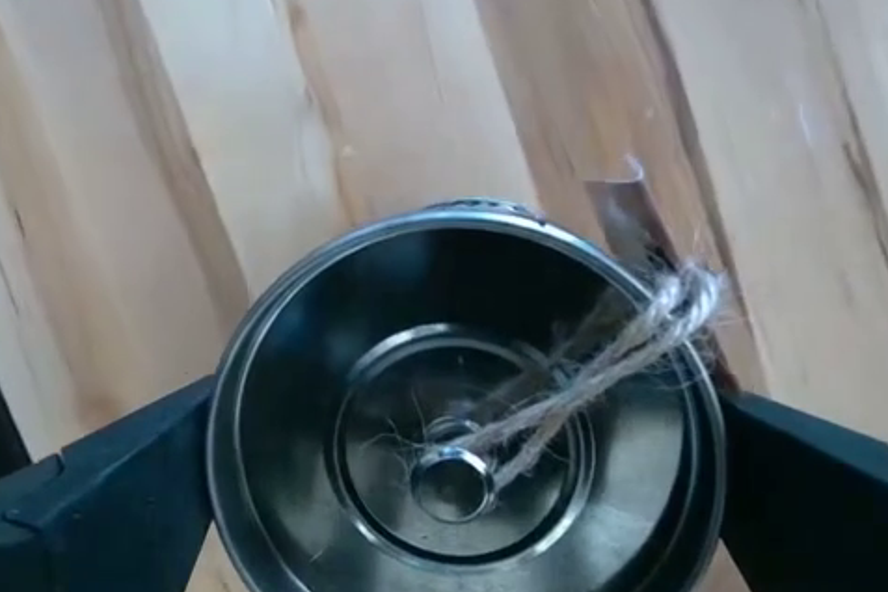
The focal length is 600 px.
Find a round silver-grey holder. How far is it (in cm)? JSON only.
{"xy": [378, 537], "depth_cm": 10.3}
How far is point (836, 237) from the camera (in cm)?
15.7
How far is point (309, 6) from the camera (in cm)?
16.4
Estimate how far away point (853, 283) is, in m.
0.158
